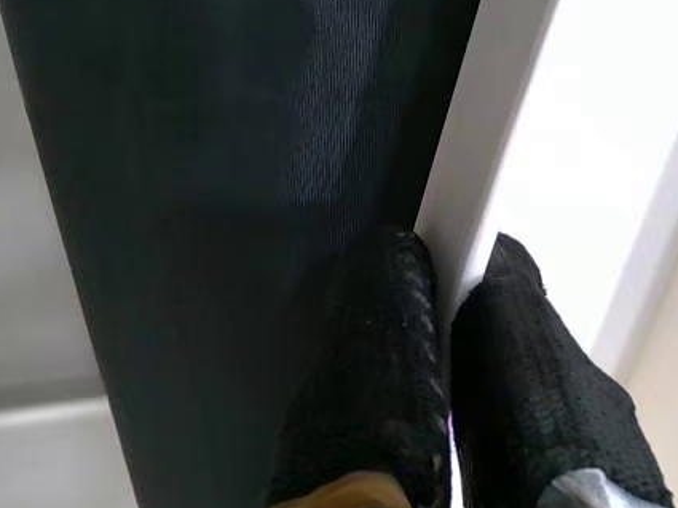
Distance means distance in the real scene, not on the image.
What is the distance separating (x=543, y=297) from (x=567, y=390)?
14mm

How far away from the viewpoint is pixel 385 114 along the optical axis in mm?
107

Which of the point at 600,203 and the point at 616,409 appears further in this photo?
the point at 600,203

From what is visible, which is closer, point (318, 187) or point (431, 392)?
point (431, 392)

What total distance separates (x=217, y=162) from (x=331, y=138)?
1.9cm

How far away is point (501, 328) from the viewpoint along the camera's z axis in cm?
6.8

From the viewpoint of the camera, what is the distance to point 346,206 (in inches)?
4.37

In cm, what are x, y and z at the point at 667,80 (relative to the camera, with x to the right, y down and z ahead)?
(6.1, -3.2, 11.6)

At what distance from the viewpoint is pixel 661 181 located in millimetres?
127

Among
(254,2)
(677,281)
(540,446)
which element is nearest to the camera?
(540,446)

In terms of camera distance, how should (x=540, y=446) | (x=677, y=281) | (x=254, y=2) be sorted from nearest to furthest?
(x=540, y=446), (x=254, y=2), (x=677, y=281)

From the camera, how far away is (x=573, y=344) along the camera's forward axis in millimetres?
67

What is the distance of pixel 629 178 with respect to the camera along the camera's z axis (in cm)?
12.2

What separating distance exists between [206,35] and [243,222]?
31 mm

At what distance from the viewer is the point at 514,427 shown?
0.061m

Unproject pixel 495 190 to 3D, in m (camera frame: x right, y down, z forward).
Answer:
(0.019, -0.007, 0.075)

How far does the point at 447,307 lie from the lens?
0.080 meters

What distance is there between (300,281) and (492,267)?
0.148 feet

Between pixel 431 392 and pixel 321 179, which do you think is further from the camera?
pixel 321 179

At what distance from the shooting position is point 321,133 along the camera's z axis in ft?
0.350

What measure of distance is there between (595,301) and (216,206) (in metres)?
0.083

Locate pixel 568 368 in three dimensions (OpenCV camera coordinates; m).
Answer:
(0.023, 0.011, 0.063)

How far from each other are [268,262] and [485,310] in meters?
0.051
